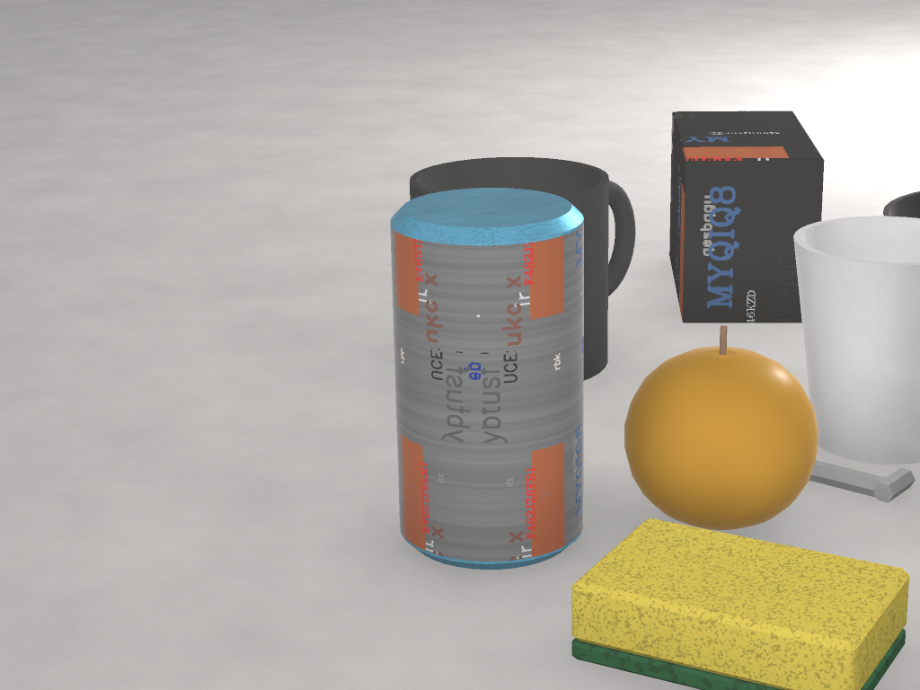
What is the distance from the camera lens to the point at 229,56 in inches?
68.96

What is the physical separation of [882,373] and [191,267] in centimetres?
45.0

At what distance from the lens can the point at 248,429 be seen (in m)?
0.745

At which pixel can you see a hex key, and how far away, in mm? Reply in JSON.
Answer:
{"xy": [862, 481], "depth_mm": 663}

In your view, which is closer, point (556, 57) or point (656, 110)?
point (656, 110)

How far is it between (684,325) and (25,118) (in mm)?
764

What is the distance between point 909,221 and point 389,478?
0.239m

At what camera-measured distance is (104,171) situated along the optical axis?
1245 mm

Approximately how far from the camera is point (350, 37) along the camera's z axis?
1862mm

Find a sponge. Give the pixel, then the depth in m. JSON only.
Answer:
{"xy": [738, 613], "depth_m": 0.517}

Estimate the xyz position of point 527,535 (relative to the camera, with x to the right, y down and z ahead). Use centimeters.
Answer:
(2.3, 6.5, 60.3)

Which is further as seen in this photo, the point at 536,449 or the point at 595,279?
the point at 595,279

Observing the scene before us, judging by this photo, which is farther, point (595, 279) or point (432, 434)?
point (595, 279)

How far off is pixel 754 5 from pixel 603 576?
1602mm

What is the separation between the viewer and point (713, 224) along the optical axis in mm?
859

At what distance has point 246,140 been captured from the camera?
1.340m

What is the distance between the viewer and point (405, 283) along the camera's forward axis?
1.931ft

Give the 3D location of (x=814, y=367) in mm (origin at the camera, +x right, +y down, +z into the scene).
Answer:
(141, 9, 700)

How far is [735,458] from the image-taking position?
0.603 m
